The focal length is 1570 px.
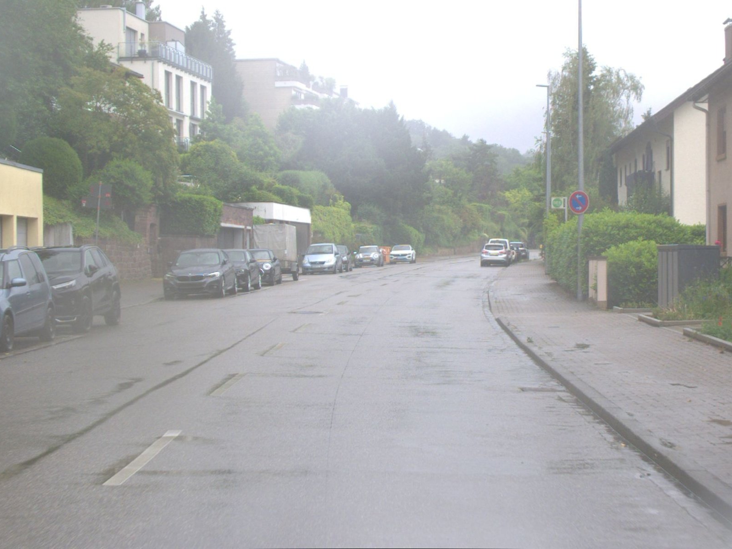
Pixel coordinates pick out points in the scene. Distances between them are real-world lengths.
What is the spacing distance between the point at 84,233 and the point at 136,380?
108ft

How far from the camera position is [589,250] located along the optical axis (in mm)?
41011

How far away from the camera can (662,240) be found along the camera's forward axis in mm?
37547

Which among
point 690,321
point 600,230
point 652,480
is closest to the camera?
point 652,480

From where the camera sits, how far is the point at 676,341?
23120mm

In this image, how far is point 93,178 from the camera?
53.9 metres

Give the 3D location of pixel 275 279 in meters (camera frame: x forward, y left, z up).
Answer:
(55.73, 3.23, -0.19)

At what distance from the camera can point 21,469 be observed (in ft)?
36.6

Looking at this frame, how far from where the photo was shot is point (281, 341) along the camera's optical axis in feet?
81.0

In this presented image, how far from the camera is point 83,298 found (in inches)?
1128

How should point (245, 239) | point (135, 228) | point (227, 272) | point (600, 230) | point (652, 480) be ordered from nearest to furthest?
1. point (652, 480)
2. point (600, 230)
3. point (227, 272)
4. point (135, 228)
5. point (245, 239)

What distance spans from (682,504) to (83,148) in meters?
48.7

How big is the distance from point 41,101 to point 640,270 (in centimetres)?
3309

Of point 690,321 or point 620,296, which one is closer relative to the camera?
point 690,321

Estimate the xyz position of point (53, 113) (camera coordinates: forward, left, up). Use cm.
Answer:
(6493, 1295, 664)

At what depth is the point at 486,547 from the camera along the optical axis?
27.1 ft

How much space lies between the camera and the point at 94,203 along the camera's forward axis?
2130 inches

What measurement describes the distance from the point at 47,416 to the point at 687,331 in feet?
43.8

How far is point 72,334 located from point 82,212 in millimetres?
24739

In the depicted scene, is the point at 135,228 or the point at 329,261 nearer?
the point at 135,228

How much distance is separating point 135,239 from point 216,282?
11.8 m

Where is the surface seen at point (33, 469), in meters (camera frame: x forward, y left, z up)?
(11.16, 2.36, -1.37)

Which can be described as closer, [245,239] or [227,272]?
[227,272]
